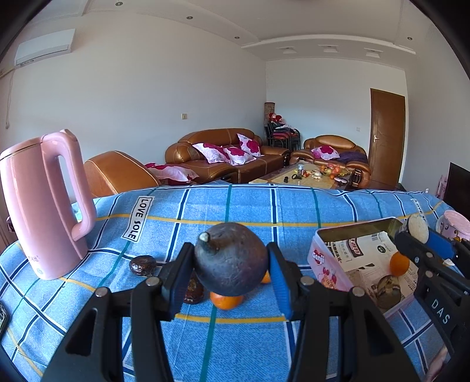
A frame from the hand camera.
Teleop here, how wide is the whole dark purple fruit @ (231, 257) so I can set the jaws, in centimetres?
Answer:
From the image, the width of the whole dark purple fruit @ (231, 257) is estimated at 4.3cm.
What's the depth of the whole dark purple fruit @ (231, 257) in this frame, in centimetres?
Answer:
The whole dark purple fruit @ (231, 257) appears at a camera distance of 9.5cm.
